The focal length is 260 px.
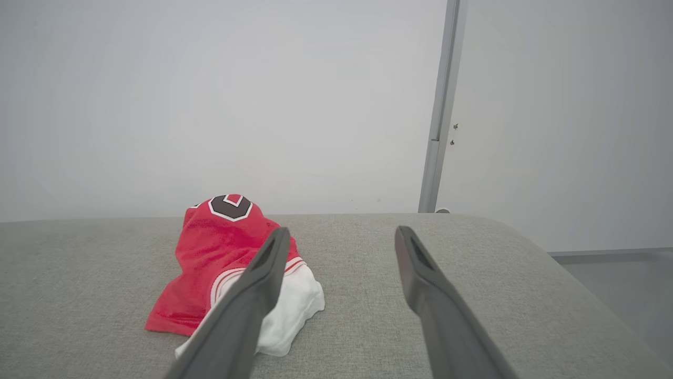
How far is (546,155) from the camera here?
619 mm

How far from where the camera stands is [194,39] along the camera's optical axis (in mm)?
468

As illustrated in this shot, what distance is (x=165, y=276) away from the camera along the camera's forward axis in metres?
0.30

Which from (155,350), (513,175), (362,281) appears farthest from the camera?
(513,175)

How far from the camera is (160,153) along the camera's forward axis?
1.782 ft

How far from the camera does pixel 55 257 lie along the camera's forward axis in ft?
1.12

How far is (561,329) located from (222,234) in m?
0.35

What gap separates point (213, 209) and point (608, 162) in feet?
2.95

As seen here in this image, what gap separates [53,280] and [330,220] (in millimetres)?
360

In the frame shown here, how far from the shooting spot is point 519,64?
53.9cm

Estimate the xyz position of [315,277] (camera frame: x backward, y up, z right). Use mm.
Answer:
(-300, -101, -21)

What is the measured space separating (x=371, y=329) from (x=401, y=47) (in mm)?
477

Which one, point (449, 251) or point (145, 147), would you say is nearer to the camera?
point (449, 251)

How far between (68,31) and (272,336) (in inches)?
25.20

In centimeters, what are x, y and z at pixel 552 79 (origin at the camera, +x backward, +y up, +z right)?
(-55.1, 24.1, 48.0)

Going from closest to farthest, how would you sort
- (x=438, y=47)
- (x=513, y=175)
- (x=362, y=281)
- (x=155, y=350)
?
(x=155, y=350)
(x=362, y=281)
(x=438, y=47)
(x=513, y=175)

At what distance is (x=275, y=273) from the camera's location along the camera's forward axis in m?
0.09

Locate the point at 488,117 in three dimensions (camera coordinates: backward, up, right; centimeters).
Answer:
(-58.1, 16.3, 34.9)

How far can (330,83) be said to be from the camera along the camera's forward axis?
1.673 ft

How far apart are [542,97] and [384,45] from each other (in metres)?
0.39

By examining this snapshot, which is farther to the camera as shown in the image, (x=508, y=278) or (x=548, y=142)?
(x=548, y=142)

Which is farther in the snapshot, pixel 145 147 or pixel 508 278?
pixel 145 147

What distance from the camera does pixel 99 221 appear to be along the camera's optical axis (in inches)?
17.38
